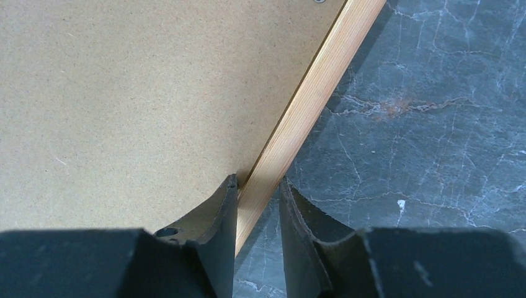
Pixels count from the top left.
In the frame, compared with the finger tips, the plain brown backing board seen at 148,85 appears higher.
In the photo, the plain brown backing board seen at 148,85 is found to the left of the gripper.
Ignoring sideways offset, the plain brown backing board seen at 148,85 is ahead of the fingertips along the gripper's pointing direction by 2 in.
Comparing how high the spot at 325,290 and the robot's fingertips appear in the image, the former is lower.
